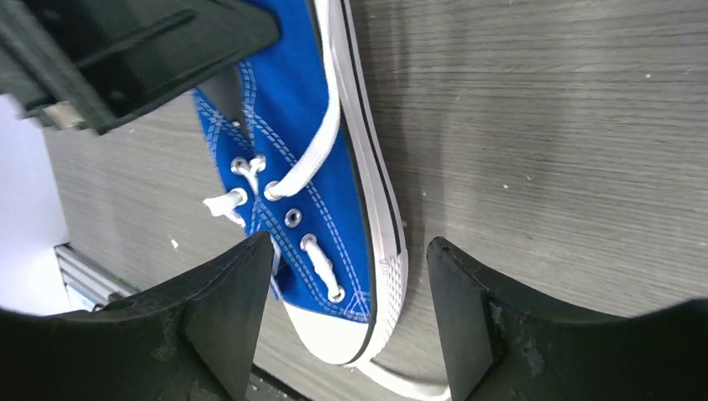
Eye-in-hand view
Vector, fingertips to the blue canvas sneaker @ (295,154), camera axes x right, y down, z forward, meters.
-0.026, -0.040, 0.028

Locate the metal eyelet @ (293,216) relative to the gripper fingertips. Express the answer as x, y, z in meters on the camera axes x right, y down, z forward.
-0.030, -0.009, 0.042

